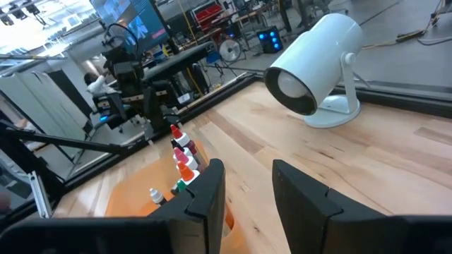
From the wrist camera, does the pink-topped bottle at (182, 140) show up left or right of the gripper?
A: left B: right
-> A: left
Forward distance along the approach axis, fingertips to the pink-topped bottle at (182, 140)?
A: 2176 millimetres B: 521 millimetres C: 255 millimetres D: 1064 millimetres
-> C: 255 millimetres
